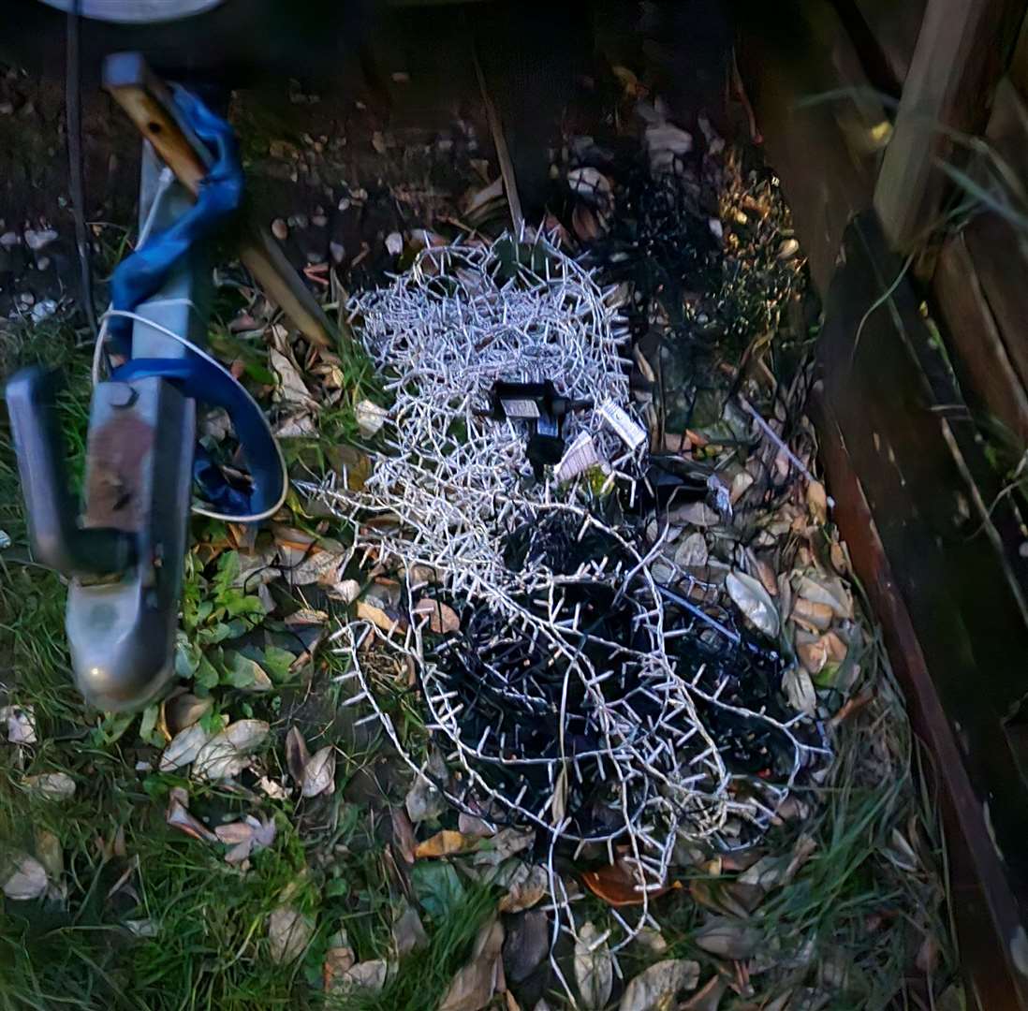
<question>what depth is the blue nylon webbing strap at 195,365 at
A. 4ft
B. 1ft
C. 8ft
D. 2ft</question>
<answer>A</answer>
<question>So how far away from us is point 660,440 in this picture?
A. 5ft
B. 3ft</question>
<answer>A</answer>
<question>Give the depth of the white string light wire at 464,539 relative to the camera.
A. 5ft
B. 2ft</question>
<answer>A</answer>
